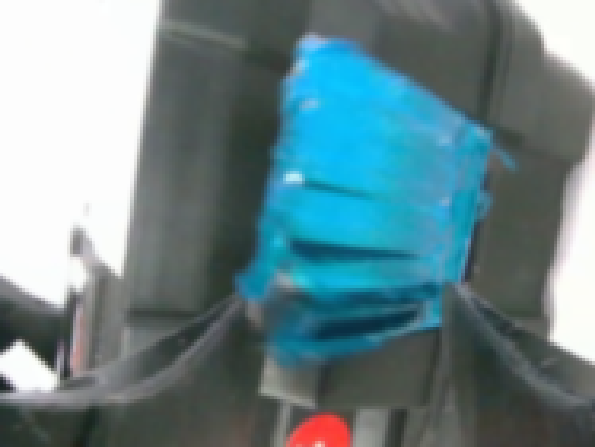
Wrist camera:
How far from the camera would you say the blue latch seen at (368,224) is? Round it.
0.15 m

